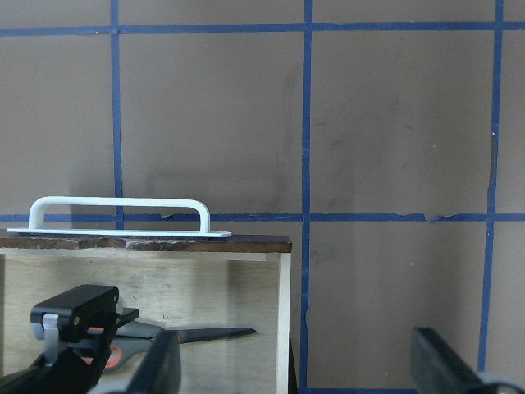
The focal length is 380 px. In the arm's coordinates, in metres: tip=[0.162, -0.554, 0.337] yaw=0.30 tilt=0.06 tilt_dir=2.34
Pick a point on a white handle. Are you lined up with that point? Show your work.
White handle: pixel (38, 207)
Spot straight below the gripper: (284, 257)
Offset right in the image ≈ -0.227 m
Offset up in the image ≈ 0.045 m
Image right, in the arm's axes = (cos(yaw), sin(yaw)) = (cos(0.30), sin(0.30)) = (0.955, 0.296)
Image up, in the arm's axes = (-sin(yaw), cos(yaw)) = (-0.296, 0.955)
Move = offset right * image right + offset up * image up = -0.227 * (0.955, 0.296) + 0.045 * (-0.296, 0.955) = (-0.230, -0.024) m
Target = tip + move = (0.162, -0.554) + (-0.230, -0.024) = (-0.068, -0.578) m
Length of the move = sqrt((-0.230)^2 + (-0.024)^2) = 0.231 m
Lined up (within 0.02 m)? 0.231 >= 0.02, so no
